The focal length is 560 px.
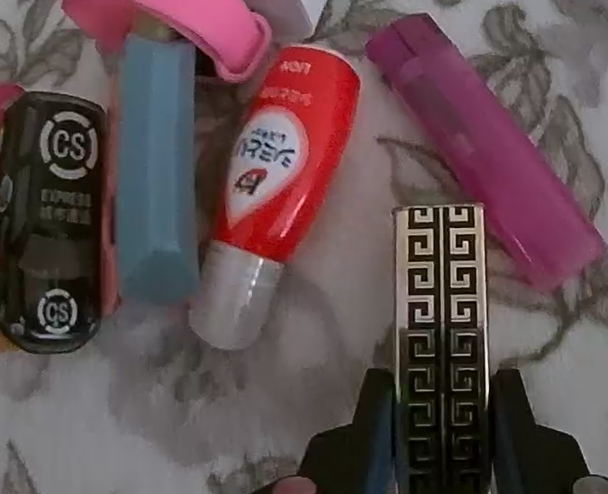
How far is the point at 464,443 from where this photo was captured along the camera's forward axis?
0.11 m

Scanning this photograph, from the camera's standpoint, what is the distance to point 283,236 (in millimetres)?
129

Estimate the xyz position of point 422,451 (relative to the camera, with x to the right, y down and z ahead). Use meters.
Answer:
(0.023, 0.043, 0.108)

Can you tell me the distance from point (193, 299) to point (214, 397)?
28 millimetres

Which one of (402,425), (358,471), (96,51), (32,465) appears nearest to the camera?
(358,471)

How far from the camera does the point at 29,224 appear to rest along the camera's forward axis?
13.2 centimetres

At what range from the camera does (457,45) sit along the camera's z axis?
142 mm

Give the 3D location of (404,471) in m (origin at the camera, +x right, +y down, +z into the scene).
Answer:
(0.019, 0.047, 0.108)

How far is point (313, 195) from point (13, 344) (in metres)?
0.09

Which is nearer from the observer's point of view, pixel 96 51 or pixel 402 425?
pixel 402 425

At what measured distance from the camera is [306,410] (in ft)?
0.43

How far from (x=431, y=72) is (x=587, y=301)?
0.225ft

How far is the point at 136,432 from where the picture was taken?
0.476 feet

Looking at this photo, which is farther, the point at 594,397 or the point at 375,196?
the point at 375,196

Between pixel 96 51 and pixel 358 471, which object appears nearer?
pixel 358 471

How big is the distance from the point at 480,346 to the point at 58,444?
0.13 m

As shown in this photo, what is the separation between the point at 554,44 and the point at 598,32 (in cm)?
1.4

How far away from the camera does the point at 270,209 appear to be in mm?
127

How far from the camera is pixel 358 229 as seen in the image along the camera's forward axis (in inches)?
5.44

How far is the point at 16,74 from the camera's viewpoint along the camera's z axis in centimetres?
19.5

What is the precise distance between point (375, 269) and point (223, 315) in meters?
0.04

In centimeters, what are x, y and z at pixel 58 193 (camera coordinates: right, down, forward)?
(-6.5, -1.3, 13.5)

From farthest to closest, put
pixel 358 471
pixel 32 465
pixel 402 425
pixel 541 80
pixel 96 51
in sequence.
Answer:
pixel 96 51 → pixel 32 465 → pixel 541 80 → pixel 402 425 → pixel 358 471
